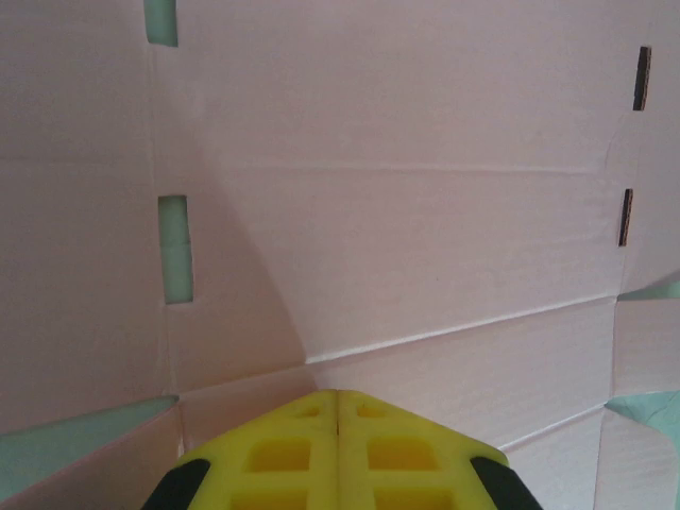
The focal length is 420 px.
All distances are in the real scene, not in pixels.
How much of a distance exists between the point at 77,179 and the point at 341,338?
58 mm

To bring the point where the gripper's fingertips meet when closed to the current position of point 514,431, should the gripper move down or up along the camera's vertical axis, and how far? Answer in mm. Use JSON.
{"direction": "down", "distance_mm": 20}

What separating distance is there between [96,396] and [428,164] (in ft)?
0.269

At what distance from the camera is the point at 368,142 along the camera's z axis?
88 mm

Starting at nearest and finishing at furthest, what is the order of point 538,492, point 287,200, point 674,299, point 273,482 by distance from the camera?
point 273,482
point 287,200
point 538,492
point 674,299

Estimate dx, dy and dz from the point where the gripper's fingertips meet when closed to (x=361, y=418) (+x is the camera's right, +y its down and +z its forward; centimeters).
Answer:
(0.4, -0.5, -1.6)

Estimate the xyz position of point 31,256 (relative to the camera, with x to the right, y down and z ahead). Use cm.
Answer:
(-4.6, 0.0, 6.3)

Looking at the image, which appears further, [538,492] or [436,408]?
[538,492]

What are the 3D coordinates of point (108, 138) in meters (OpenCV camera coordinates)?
(-0.036, -0.019, 0.066)

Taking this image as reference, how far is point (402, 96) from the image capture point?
91 mm

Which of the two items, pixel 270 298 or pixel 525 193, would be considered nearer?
pixel 270 298

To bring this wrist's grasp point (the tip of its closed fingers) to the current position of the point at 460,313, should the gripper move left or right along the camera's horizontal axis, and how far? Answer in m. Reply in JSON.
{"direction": "right", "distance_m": 0.033}

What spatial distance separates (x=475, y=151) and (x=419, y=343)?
0.050 meters

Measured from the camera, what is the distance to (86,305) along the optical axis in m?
0.068

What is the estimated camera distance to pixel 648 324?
16.0 centimetres

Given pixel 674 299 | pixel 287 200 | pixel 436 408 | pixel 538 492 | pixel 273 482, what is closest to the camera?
pixel 273 482

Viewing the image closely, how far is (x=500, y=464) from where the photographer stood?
61 mm

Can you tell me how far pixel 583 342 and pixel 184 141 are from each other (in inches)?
5.52

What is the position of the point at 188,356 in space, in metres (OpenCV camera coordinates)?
(-0.027, 0.018, 0.076)

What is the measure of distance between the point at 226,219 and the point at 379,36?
0.052 metres

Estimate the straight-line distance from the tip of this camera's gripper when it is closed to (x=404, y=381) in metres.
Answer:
0.020

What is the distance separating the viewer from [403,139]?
93mm

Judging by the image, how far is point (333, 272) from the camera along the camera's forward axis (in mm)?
89

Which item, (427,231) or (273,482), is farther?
(427,231)

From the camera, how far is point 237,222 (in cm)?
7.7

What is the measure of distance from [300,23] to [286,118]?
0.064 ft

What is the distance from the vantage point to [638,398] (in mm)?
164
